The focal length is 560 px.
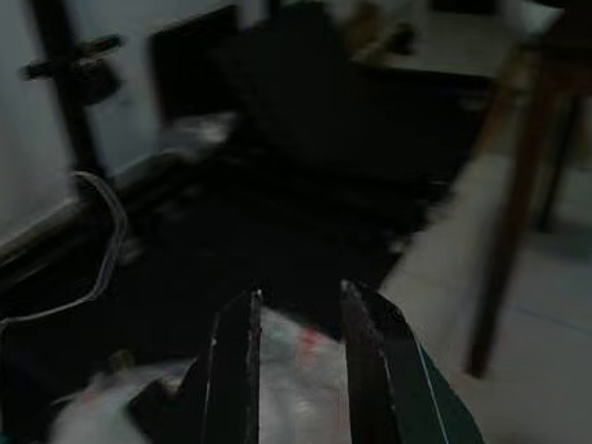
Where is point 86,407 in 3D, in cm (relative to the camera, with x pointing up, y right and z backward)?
(-29.3, -33.1, -84.8)

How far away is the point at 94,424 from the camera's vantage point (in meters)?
0.821

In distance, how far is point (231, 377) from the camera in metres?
0.080

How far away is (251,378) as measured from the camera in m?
0.080

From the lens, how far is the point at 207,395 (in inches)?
3.05

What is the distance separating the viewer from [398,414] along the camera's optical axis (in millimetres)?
75

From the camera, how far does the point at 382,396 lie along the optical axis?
80 millimetres

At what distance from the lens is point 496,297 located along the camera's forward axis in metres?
1.069

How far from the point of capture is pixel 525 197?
966mm

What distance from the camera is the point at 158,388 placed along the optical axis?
865mm

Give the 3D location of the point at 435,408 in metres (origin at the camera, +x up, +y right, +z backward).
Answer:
(-0.026, 0.019, -0.077)

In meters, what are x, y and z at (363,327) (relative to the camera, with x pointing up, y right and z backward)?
(-0.018, 0.011, -0.095)
